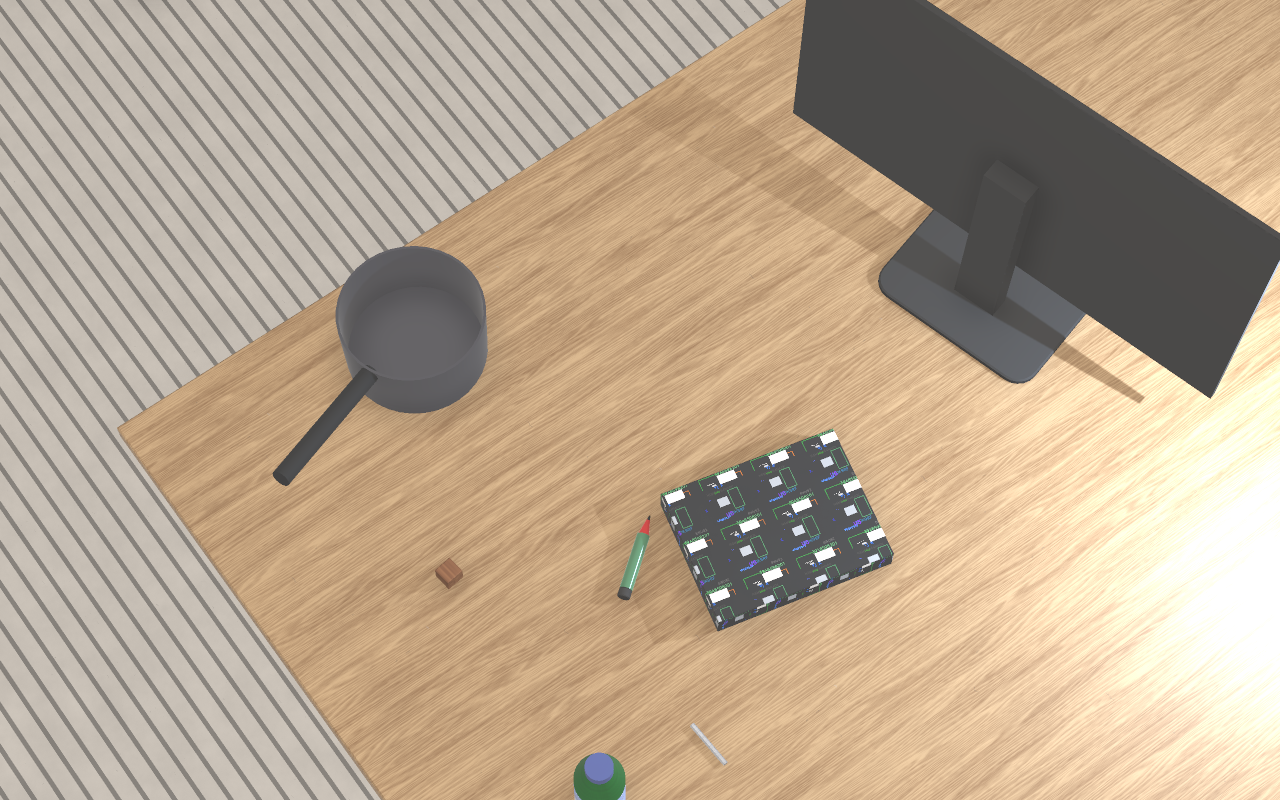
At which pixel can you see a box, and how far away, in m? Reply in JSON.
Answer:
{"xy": [776, 529], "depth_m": 2.852}

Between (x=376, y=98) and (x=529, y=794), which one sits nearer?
(x=529, y=794)

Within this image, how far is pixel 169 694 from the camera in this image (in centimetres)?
363.4

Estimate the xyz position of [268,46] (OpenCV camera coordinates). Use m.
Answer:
(-0.592, -0.564, 4.084)

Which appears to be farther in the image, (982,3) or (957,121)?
(982,3)

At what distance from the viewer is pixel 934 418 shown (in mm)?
2945

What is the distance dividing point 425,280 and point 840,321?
0.488m

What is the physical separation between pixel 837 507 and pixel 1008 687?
0.896 feet

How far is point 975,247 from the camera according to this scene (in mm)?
2892

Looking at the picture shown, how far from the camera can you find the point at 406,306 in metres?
2.996

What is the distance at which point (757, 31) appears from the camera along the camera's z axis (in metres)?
3.162

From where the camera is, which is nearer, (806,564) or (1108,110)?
(806,564)

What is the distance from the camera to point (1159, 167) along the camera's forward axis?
256.9 cm

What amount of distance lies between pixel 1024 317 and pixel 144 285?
1515mm

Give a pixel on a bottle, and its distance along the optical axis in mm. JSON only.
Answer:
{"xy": [599, 778], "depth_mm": 2626}

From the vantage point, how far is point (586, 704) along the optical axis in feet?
9.184

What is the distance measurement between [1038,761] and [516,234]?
34.13 inches

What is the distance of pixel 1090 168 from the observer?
2657mm

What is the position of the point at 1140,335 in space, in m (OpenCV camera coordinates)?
(0.557, -0.072, 2.849)
